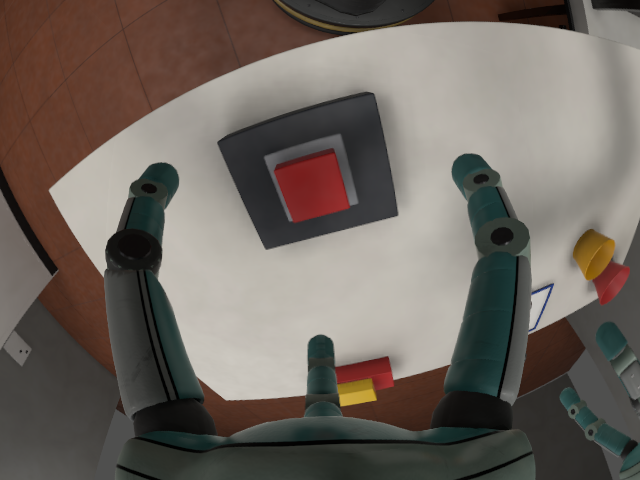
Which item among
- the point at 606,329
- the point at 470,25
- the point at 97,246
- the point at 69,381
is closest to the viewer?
the point at 606,329

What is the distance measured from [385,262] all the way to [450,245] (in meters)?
0.090

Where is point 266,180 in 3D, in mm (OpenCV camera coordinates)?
(-49, -55, 243)

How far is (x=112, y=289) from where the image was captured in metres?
0.055

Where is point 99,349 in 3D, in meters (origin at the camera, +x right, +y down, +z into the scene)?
(-2.076, 1.031, 1.822)

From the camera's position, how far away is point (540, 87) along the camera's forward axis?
0.207 m

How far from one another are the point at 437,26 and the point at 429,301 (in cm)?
35.9

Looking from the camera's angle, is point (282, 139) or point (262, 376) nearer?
point (282, 139)

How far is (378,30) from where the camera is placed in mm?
192

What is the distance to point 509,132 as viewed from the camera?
24.1 centimetres

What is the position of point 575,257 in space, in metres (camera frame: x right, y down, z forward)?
(0.462, 0.032, 0.338)

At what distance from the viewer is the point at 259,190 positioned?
0.813ft

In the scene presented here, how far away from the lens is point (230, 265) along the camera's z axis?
0.334m

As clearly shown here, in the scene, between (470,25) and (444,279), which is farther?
(444,279)

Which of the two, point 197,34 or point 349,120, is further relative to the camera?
point 197,34

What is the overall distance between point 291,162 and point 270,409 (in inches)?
107.62

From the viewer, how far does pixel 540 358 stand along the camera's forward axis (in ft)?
7.075

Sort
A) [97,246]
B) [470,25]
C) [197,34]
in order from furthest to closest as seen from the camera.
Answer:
[197,34] > [97,246] > [470,25]

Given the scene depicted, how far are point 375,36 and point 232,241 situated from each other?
0.886 feet

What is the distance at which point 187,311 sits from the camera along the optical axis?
0.384 meters

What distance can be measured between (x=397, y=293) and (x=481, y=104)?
267 millimetres

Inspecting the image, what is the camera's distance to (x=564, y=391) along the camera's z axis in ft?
0.550

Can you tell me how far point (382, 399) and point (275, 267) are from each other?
2455 millimetres
